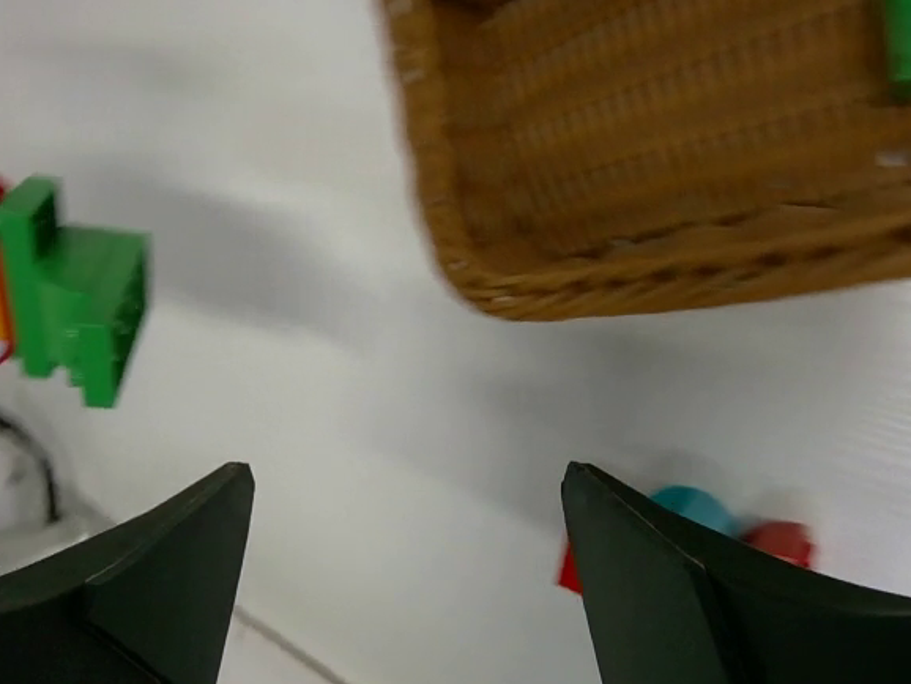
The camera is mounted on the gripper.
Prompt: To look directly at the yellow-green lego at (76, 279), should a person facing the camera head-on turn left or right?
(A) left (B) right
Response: (B)

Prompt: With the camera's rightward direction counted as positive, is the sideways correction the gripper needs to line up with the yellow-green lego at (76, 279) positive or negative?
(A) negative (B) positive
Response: (A)

